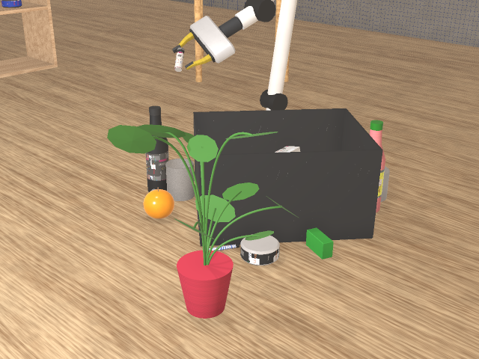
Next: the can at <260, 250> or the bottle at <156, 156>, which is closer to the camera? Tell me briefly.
Should be the can.
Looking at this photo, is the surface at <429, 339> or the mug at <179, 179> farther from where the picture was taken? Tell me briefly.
I think the mug at <179, 179>.
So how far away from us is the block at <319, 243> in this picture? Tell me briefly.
It's 1.31 m away.
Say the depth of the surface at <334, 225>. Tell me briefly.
1.38 m.
